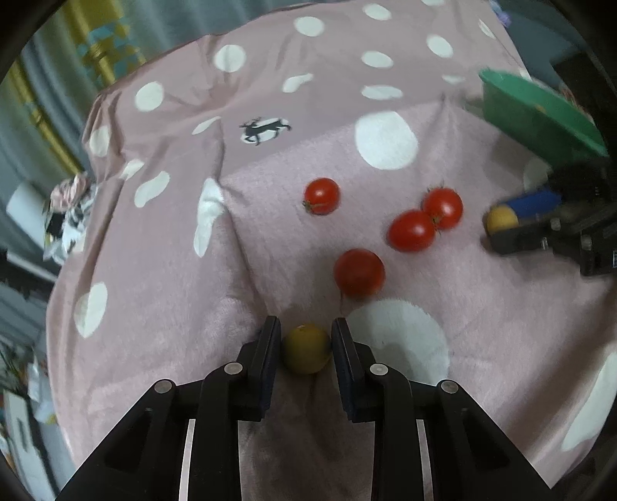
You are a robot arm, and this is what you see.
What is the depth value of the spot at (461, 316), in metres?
0.117 metres
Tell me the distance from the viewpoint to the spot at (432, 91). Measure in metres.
0.278 metres
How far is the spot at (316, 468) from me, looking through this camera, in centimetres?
8.5 centimetres
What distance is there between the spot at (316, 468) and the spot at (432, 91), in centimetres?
48.0 centimetres
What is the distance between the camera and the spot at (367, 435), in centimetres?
9.6 centimetres
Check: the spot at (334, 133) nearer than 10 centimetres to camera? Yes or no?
no
